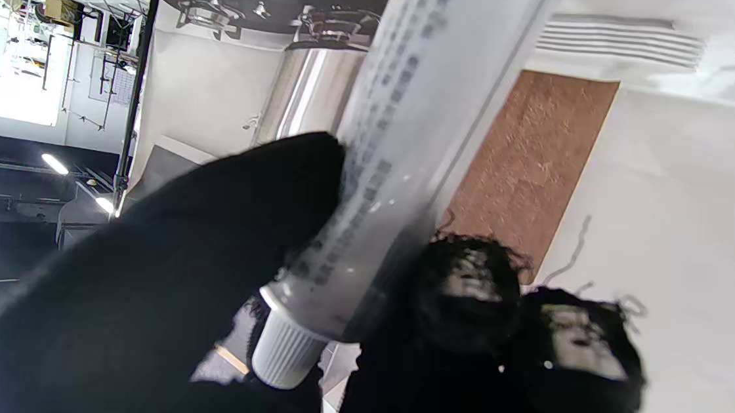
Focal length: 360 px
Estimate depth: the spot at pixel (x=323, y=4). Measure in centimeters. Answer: 67.5 centimeters
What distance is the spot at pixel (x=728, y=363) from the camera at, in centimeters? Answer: 35.8 centimeters
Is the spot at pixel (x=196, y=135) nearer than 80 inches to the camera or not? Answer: yes
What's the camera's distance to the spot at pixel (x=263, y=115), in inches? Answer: 28.6 inches
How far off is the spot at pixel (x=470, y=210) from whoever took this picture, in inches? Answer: 19.5 inches
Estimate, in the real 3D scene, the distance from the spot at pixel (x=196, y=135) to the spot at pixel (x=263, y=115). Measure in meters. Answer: 0.246 meters
